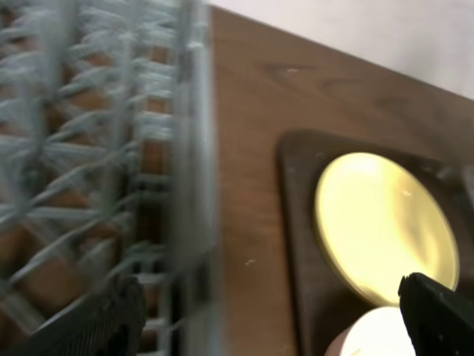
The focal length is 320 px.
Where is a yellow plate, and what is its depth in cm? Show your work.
Location: (387, 236)
Endpoints: (362, 153), (400, 281)
Apparent size = √((400 − 362)² + (281 − 153)²) = 134 px
Physical size ≈ 15.1 cm
Depth = focal length × physical size / apparent size = 320 × 15.1 / 134 = 36.1 cm
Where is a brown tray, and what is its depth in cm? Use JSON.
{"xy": [330, 307], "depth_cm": 29.3}
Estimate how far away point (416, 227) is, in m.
0.393
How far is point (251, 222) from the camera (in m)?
0.306
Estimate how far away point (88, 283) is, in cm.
21.7
